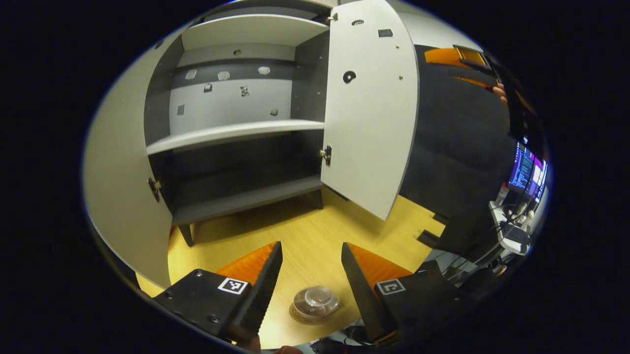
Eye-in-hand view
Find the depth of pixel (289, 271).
27.9 centimetres
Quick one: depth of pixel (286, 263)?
29.9 centimetres
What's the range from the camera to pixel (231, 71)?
38.2 centimetres
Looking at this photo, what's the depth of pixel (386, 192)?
26.8 centimetres
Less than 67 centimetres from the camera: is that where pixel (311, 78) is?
yep
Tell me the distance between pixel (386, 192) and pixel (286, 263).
26.8 centimetres
